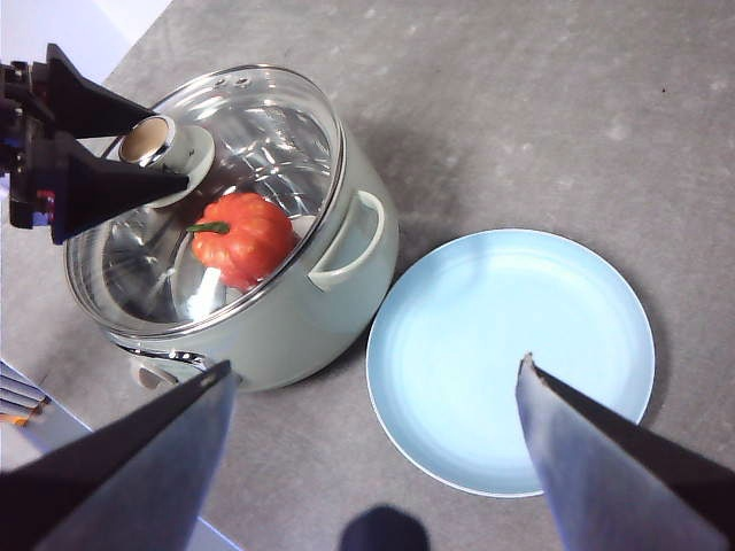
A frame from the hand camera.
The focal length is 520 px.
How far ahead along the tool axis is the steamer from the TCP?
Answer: 8.9 inches
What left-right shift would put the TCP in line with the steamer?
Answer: 0.8 inches left
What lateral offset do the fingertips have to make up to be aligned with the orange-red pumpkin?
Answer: 4.1 inches left
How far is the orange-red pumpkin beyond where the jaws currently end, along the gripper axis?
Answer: 10.6 inches
